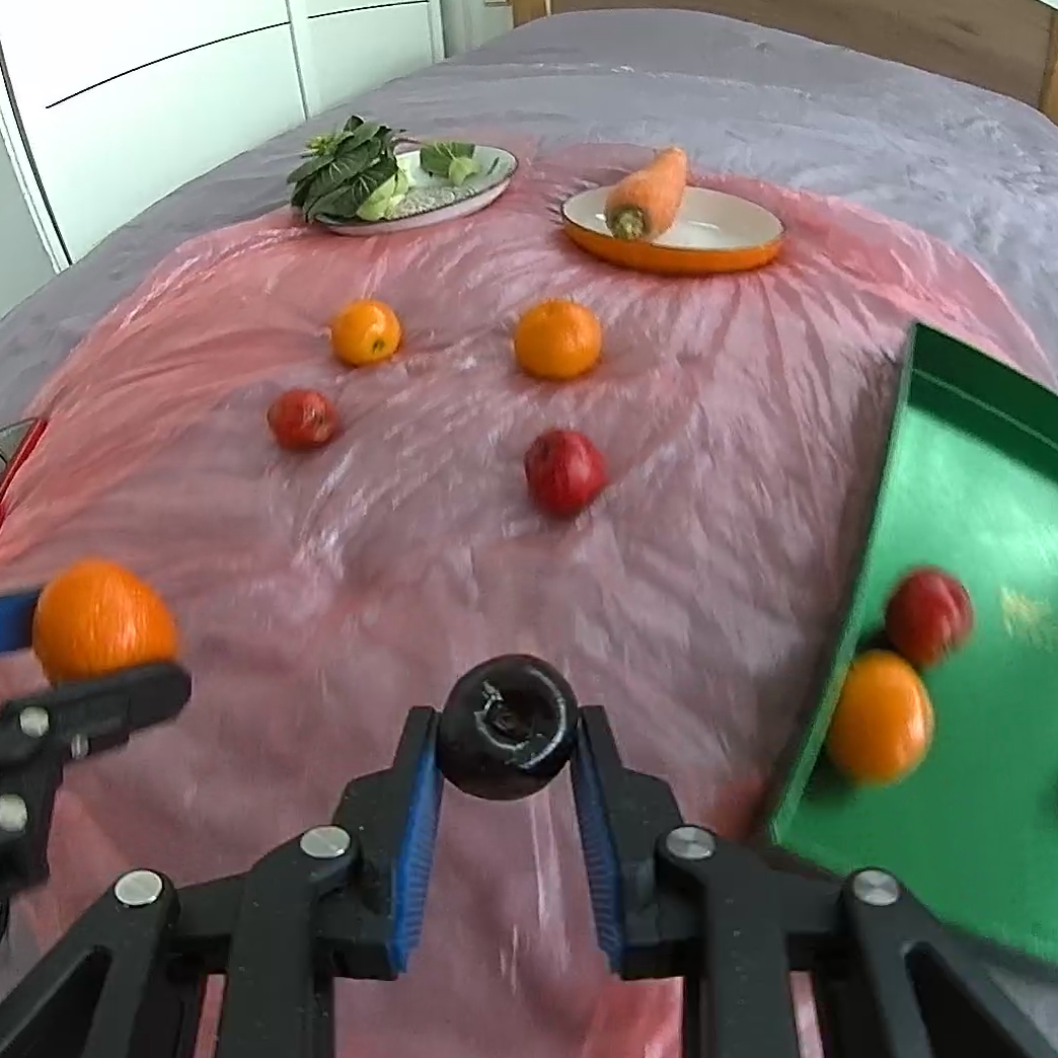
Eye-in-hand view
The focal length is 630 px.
Moving sideways, through which edge could the orange at pixel (97, 620) leave the frame after the shorter trip: right or left?
left
If this photo were flipped top-to-bottom, would the small dark round fruit at pixel (509, 722) be to the left or right of the orange at pixel (97, 620)?
right
